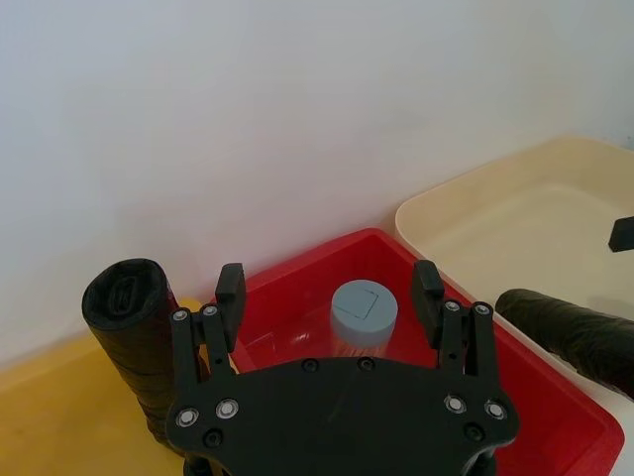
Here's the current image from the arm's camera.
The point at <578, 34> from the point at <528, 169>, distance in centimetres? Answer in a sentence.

My estimate is 16.6 cm.

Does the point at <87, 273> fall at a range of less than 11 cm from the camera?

No.

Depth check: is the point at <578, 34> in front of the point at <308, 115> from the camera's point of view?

No.

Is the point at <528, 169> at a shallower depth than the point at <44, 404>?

No.

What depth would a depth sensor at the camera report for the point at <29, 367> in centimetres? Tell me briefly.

Looks like 25.9 cm.

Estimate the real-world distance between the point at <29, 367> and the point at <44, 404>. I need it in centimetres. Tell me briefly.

Somewhere around 3.1 cm.

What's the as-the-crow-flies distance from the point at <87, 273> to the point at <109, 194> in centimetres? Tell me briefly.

About 5.7 cm apart.

